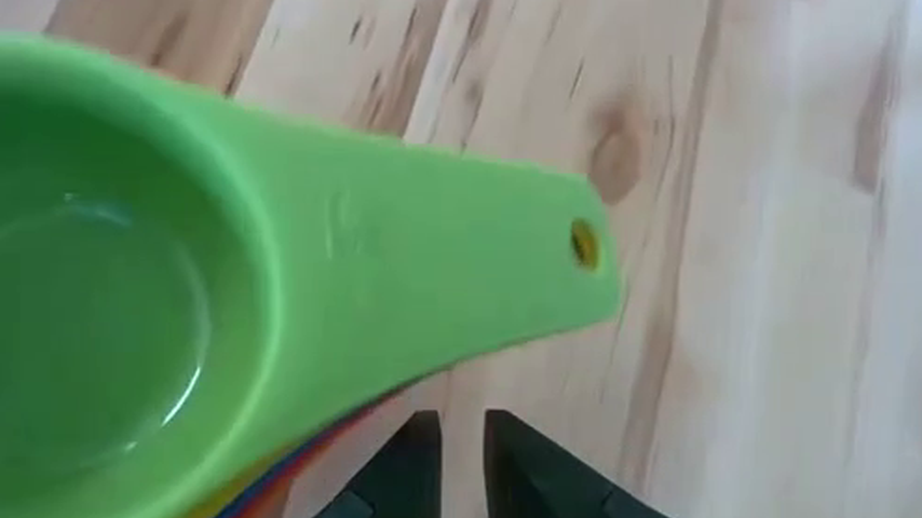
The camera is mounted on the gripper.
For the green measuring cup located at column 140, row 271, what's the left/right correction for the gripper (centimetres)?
Roughly 5.5 cm left.
